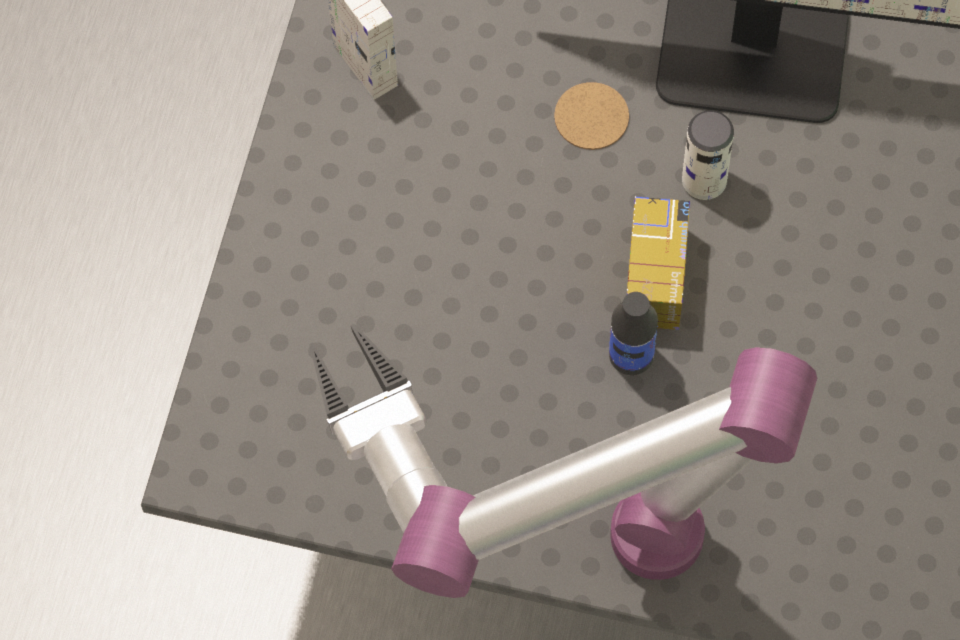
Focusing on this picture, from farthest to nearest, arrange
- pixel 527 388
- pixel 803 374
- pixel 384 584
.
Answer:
pixel 384 584 > pixel 527 388 > pixel 803 374

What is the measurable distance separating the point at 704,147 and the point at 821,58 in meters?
0.268

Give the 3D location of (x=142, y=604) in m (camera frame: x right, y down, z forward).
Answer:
(-0.474, 0.399, 4.141)

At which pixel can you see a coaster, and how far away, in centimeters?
(591, 116), 353.1 centimeters

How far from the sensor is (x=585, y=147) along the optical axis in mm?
3515

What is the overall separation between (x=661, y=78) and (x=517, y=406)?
1.493 ft

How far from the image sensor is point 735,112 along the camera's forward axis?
11.590ft

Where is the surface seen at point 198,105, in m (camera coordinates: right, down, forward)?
(-0.425, -0.324, 4.459)

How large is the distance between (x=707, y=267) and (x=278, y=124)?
542mm

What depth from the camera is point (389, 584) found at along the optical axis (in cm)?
414.9

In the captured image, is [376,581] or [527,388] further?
[376,581]

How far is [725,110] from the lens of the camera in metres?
3.532

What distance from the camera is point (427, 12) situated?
11.798 feet

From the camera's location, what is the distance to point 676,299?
11.007 feet

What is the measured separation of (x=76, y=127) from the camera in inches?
175.05

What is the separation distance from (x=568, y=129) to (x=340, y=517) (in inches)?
21.87

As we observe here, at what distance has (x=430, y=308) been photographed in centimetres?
343.7

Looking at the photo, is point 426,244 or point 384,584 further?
point 384,584
